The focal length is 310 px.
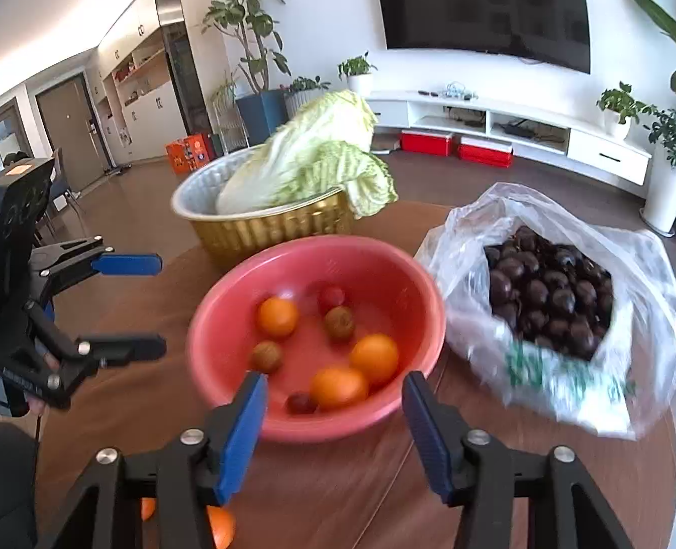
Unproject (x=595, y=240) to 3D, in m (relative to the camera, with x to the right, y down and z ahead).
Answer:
(0.204, -0.032, 0.180)

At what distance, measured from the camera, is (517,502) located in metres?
0.136

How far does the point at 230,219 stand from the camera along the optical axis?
27.6 cm

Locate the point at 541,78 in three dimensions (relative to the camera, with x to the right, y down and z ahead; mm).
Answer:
(1239, -1240, 1299)

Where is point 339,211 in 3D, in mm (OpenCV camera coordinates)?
(1, -68, 329)

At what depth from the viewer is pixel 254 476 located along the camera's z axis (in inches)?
7.07

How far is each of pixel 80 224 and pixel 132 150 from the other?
1825 mm

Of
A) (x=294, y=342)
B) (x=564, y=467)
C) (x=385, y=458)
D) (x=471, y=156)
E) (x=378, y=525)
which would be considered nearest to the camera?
(x=564, y=467)

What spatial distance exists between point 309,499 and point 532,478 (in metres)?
0.161

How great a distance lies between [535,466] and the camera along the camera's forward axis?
0.060m

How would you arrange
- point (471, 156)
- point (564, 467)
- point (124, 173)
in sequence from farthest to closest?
point (124, 173), point (471, 156), point (564, 467)

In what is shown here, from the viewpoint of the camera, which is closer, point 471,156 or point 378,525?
point 378,525

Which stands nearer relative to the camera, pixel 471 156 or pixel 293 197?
pixel 293 197

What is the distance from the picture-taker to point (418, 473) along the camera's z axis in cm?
17.0

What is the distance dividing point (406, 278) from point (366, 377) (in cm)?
8.7

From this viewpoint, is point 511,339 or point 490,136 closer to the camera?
point 511,339

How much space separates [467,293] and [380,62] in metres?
2.151

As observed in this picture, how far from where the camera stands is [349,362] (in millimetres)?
226

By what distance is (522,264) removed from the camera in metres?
0.254

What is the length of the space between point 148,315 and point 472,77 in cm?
211.8

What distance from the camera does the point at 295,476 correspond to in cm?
17.8

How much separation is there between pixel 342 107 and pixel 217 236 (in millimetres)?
186

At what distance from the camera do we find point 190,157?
2433 mm
